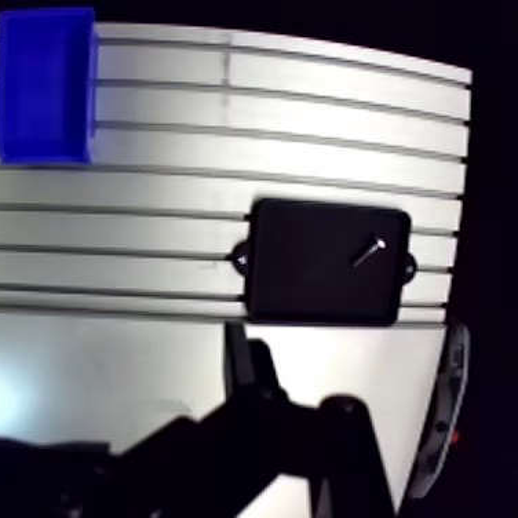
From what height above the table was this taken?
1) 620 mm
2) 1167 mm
1)
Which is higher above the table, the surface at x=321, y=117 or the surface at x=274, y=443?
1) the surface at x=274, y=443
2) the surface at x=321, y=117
1)
